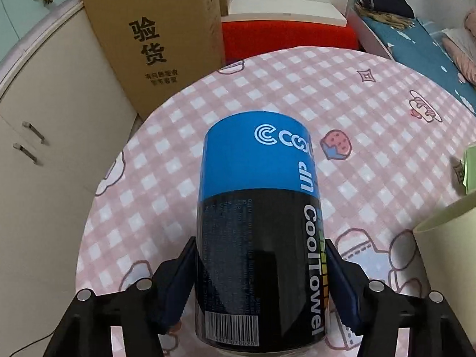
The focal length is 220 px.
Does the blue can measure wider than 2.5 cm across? yes
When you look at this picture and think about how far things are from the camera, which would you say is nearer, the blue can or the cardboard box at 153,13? the blue can
